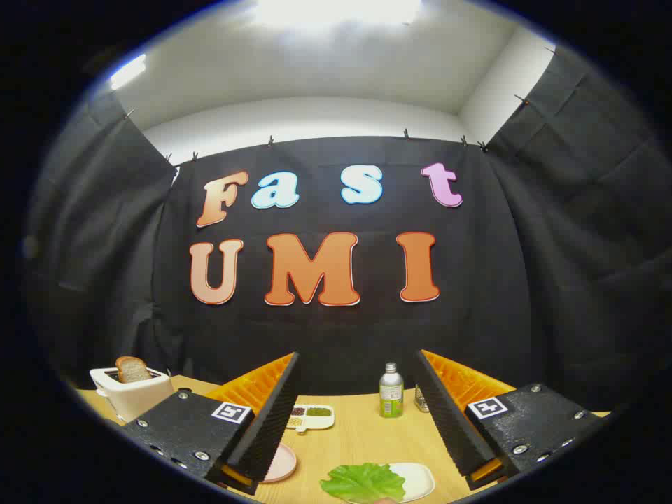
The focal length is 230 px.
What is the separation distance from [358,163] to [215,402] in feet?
4.200

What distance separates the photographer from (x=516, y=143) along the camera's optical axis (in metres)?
0.871

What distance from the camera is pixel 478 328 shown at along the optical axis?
0.749m

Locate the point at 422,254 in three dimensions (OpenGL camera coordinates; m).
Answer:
(0.357, -0.010, -0.903)

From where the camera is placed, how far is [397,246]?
0.924 m

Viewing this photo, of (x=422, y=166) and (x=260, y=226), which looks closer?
(x=260, y=226)

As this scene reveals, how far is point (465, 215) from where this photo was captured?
3.209 ft

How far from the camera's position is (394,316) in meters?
0.804

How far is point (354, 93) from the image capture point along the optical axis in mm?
2065

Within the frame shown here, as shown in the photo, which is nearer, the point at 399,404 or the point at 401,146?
the point at 399,404

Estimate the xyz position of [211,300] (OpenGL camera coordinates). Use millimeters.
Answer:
(-564, -241, -904)

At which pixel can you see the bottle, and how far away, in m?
[391, 399], 0.432 m

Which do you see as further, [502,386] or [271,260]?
[271,260]

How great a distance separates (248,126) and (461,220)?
2115mm

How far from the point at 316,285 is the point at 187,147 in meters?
2.195

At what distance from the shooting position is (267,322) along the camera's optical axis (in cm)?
83.8

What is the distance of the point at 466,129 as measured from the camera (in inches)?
77.21

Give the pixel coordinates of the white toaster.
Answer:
[134, 397]

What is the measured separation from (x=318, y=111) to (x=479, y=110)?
1.752 meters
